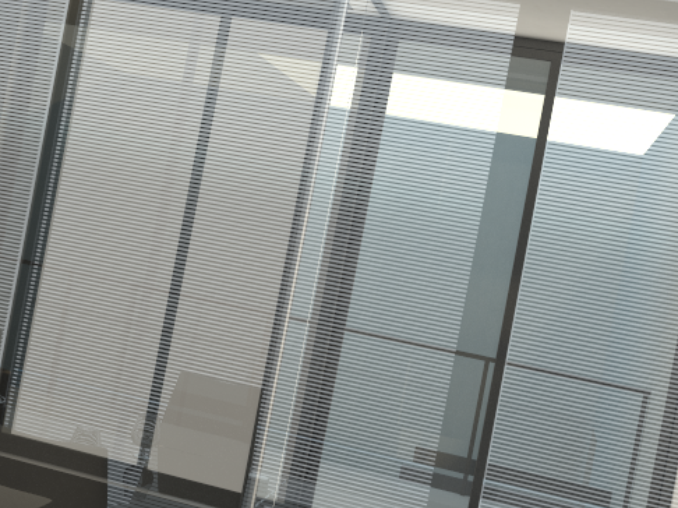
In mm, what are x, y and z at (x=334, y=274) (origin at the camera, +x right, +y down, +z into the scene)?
(-8, 29, 1820)

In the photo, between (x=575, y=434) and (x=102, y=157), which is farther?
(x=102, y=157)

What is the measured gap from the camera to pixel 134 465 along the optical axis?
1.86 metres

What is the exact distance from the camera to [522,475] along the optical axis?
69.9 inches

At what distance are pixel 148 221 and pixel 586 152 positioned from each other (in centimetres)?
64

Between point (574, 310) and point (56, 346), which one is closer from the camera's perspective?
point (574, 310)

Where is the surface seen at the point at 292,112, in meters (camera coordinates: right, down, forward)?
(-0.07, -0.21, 1.83)

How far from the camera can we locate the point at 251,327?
1.84m

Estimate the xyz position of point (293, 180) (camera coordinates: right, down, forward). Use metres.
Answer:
(-0.07, -0.11, 1.83)

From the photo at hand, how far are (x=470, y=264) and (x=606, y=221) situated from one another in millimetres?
192

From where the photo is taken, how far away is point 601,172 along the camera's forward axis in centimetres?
176

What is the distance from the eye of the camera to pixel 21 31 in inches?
75.0

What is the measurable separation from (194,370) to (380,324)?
287mm

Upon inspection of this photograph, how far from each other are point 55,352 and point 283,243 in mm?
398

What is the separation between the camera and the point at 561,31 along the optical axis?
1.77 meters

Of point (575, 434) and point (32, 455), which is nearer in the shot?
point (575, 434)

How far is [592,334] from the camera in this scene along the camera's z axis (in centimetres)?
176

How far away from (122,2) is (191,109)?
0.67ft

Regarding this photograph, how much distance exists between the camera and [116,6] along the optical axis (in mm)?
1881

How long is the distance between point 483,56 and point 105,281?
0.65 m

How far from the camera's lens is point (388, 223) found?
71.2 inches
